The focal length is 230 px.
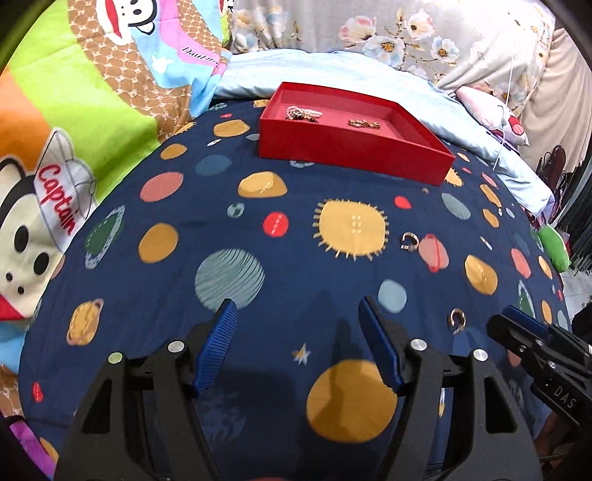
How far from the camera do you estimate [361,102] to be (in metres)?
0.381

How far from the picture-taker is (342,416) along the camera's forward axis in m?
0.097

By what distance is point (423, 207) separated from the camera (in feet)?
0.733

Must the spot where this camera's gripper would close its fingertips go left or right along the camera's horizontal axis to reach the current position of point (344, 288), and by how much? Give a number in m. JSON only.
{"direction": "right", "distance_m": 0.033}

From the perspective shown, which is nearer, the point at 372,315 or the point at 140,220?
the point at 372,315

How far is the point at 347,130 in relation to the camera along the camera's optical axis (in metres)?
0.212

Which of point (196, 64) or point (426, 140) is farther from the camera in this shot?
point (196, 64)

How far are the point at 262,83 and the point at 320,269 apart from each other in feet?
1.386

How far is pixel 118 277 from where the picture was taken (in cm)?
13.2

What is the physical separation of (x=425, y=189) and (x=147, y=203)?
311 mm

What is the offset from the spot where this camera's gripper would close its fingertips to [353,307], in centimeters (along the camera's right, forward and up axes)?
(3.8, 1.3, -1.0)

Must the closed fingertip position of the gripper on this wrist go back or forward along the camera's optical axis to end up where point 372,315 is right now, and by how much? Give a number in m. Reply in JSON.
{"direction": "back", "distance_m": 0.032}

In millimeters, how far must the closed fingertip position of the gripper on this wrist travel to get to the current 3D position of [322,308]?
22

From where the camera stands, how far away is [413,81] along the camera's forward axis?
2.715ft

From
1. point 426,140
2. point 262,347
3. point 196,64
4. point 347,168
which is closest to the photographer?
point 262,347

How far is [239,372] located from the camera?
110mm

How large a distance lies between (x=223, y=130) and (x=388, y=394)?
35.6 centimetres

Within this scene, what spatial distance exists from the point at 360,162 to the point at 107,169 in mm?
300

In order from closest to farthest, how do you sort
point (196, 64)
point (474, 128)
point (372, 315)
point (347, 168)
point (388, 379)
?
point (388, 379), point (372, 315), point (347, 168), point (196, 64), point (474, 128)

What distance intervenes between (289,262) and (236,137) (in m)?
0.211

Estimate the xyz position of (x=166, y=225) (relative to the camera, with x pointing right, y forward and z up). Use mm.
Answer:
(-109, 169, 12)

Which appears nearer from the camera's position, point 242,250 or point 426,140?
point 242,250

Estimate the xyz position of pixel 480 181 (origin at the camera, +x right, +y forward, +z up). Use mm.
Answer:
(346, 312, 110)

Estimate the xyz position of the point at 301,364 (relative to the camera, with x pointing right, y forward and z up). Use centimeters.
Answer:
(0.3, 11.7, -7.1)

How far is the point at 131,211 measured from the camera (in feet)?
0.577

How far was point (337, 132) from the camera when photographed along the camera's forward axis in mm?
216

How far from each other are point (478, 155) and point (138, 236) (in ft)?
2.296
